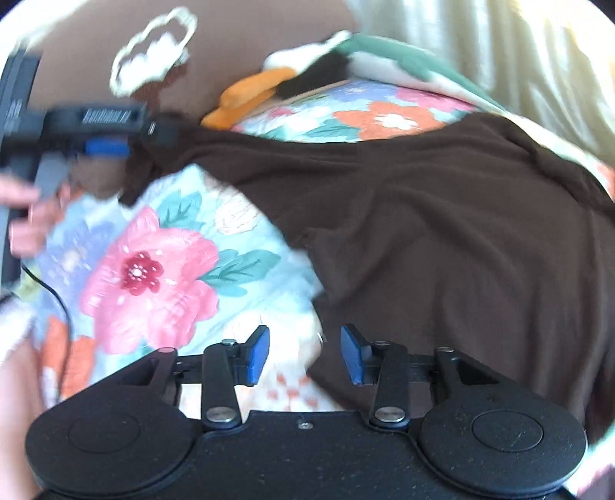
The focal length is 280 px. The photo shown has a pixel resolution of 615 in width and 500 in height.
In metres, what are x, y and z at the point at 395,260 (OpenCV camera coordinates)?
(0.077, -0.006, 0.234)

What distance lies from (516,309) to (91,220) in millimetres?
511

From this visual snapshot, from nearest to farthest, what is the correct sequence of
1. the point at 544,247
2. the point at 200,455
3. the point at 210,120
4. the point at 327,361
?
1. the point at 200,455
2. the point at 327,361
3. the point at 544,247
4. the point at 210,120

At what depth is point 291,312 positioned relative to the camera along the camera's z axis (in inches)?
8.87

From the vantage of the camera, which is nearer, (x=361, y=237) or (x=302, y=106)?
(x=361, y=237)

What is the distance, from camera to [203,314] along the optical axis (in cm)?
23.1

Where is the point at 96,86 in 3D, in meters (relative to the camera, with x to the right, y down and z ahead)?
(-0.292, -0.254, 0.259)

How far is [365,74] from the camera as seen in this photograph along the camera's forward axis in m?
0.494

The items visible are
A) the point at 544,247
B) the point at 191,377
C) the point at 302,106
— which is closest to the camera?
the point at 191,377

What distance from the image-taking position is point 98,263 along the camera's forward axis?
9.69 inches

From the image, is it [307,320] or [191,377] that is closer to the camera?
[191,377]

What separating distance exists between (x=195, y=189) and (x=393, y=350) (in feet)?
1.022

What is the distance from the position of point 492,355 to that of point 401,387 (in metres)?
0.154

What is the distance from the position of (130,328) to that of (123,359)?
0.089 ft

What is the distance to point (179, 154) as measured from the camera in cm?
34.3

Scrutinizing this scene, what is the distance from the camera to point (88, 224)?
1.058ft

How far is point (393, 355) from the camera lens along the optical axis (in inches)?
3.39

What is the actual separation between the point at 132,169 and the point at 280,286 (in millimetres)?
281

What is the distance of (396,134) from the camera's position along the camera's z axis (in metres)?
0.386

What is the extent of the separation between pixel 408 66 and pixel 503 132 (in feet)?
0.737

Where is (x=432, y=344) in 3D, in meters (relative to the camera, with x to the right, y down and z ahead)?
(0.091, 0.055, 0.185)

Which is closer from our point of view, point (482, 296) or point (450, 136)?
point (482, 296)

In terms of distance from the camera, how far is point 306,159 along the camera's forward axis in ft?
1.090
